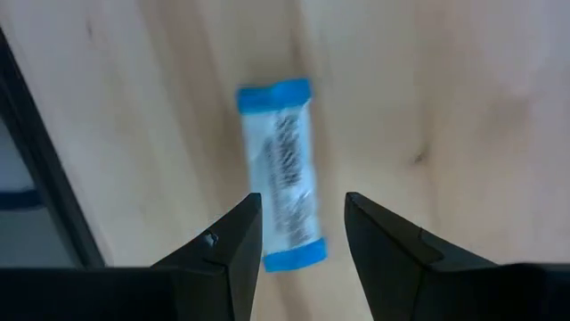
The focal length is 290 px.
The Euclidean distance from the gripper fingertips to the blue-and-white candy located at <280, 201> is 2.7 cm.
